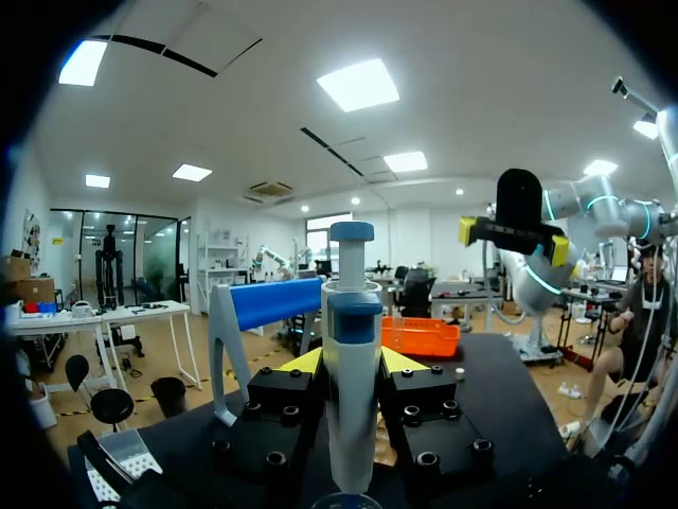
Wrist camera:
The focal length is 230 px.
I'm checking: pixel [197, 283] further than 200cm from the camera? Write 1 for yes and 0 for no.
1
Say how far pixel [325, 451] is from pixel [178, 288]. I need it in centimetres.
604.7cm
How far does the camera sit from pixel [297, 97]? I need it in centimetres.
165.7cm
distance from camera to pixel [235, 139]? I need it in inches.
87.4in
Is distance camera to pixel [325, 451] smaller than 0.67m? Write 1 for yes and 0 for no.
1
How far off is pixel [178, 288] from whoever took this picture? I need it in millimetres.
4480mm
